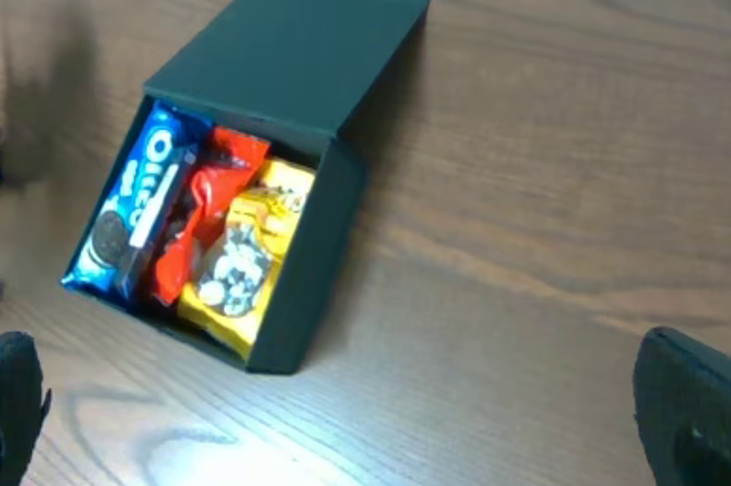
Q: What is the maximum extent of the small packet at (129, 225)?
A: 16.4 centimetres
